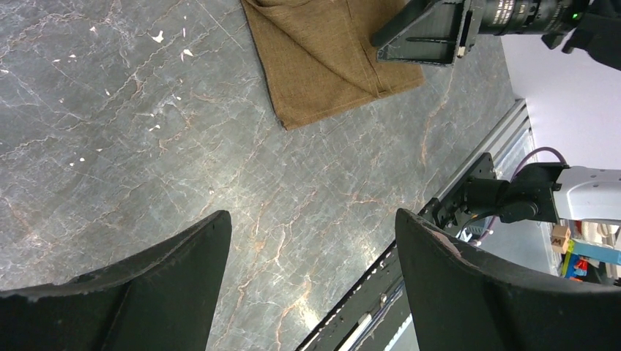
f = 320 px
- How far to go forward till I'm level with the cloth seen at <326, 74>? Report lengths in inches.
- 9.8 in
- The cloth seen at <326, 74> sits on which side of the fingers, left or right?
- right
